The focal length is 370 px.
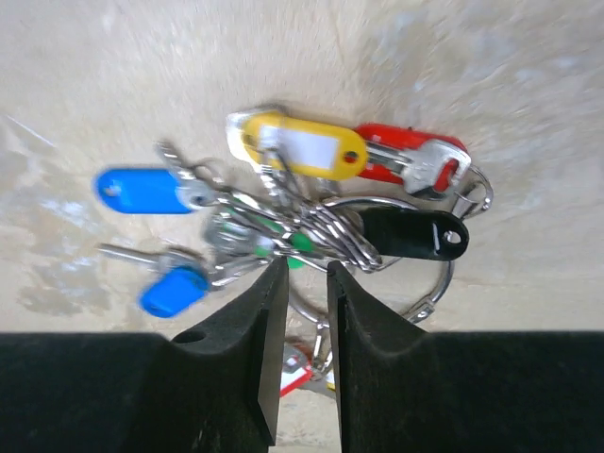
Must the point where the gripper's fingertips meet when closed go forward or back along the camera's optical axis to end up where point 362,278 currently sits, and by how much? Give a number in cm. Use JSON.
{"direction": "forward", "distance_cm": 3.2}

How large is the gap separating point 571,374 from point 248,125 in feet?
0.412

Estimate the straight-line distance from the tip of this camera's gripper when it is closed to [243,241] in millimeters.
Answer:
34

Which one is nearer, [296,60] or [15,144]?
[296,60]

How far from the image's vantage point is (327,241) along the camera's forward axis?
0.510ft

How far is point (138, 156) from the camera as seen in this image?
15.6cm

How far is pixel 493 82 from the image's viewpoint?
0.127 meters

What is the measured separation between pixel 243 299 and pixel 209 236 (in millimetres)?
77

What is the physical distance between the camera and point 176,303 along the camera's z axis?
189 mm

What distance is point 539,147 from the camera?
13.8 cm

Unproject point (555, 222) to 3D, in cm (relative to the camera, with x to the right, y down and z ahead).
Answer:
(10.4, -0.4, 15.5)

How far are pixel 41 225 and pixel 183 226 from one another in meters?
0.074

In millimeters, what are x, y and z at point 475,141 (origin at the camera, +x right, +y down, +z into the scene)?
(63, -34, 139)

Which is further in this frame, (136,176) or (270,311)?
(136,176)

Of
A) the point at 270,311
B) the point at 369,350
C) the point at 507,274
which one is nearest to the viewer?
the point at 369,350

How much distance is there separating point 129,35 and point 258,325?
0.113 m

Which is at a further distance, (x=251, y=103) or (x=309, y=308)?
(x=309, y=308)

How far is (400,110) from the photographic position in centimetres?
13.5

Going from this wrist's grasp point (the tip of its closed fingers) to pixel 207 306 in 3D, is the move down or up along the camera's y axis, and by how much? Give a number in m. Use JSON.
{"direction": "down", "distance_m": 0.025}

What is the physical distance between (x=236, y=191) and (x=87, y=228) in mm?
82

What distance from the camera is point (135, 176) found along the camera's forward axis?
15.6 cm

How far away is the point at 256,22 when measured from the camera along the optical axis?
0.404 feet

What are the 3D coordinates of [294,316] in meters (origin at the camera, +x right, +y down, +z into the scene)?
(-0.007, 0.046, 0.201)

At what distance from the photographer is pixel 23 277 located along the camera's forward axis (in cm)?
20.4

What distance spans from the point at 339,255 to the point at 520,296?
0.096 metres

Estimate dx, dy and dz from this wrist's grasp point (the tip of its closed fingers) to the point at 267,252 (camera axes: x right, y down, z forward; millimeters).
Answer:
(-17, -6, 17)

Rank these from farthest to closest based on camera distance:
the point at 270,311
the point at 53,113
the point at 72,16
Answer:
1. the point at 53,113
2. the point at 72,16
3. the point at 270,311
